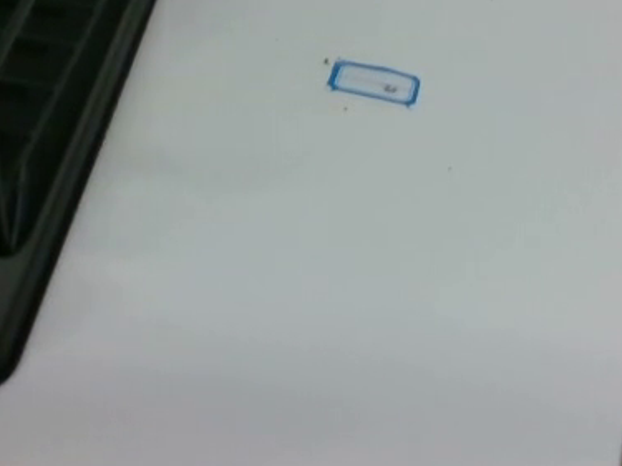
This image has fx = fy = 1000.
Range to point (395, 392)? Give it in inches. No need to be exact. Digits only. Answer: 12
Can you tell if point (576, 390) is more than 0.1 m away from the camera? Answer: Yes.
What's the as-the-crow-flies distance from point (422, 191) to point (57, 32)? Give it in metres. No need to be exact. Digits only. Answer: 0.15
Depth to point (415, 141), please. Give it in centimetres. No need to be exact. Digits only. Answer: 40
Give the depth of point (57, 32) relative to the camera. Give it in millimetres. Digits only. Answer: 382
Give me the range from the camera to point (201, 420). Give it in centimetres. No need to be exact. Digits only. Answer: 30
